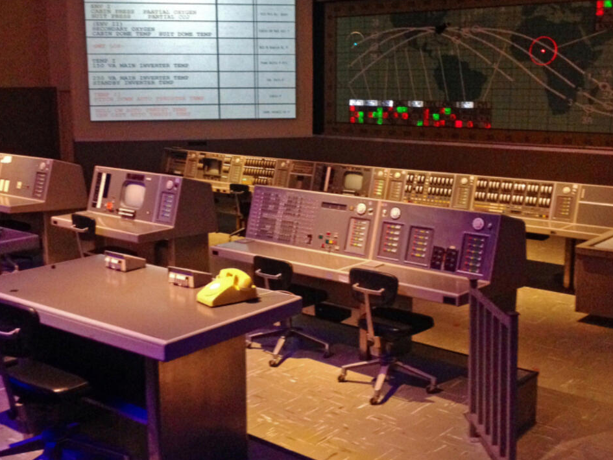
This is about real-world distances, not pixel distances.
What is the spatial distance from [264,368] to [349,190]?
277cm

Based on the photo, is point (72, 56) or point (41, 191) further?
point (72, 56)

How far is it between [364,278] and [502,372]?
1.15 meters

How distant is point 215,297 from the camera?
3407 millimetres

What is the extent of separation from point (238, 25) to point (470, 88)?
9.19ft

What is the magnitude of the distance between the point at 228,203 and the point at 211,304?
522cm

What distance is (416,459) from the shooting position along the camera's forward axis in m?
3.82

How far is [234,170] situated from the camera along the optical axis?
8.46 meters

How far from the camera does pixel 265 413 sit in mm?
4351

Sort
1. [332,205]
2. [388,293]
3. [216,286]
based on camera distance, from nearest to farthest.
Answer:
[216,286] < [388,293] < [332,205]

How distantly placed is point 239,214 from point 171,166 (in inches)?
53.4

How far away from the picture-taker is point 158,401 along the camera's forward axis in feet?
10.4

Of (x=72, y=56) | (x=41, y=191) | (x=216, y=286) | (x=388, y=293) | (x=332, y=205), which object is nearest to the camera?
(x=216, y=286)

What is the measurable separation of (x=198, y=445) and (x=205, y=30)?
21.7 ft

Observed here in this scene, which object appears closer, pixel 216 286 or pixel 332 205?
pixel 216 286

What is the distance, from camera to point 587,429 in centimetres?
415

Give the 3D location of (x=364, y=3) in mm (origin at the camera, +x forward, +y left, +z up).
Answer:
(8856, -637, 2474)

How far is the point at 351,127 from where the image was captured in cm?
922

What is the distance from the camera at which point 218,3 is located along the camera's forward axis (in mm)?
9112

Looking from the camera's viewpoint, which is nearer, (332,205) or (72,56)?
(332,205)

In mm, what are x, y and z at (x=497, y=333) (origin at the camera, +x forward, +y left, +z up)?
(3571, -832, -453)

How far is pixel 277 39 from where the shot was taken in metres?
9.31

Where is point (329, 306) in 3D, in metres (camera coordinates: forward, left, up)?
(5.85, -0.16, -0.55)
